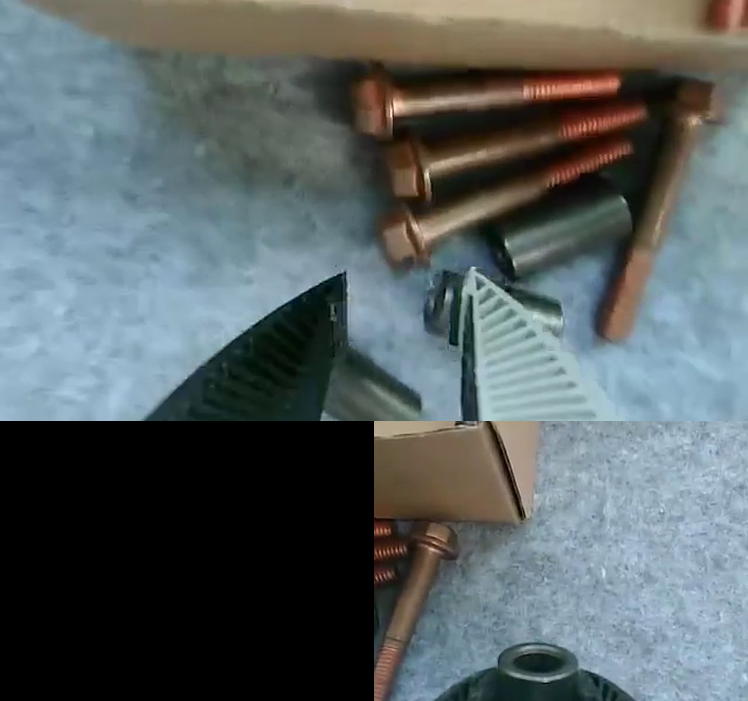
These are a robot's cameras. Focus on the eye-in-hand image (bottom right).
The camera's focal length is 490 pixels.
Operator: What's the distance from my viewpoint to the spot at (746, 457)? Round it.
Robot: Approx. 20 cm.
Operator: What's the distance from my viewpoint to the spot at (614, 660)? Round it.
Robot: Approx. 17 cm.
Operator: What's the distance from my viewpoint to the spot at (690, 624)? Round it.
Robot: Approx. 17 cm.
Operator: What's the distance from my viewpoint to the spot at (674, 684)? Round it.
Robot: Approx. 17 cm.
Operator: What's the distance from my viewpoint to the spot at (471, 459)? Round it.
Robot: Approx. 15 cm.
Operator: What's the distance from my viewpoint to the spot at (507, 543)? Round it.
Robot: Approx. 19 cm.
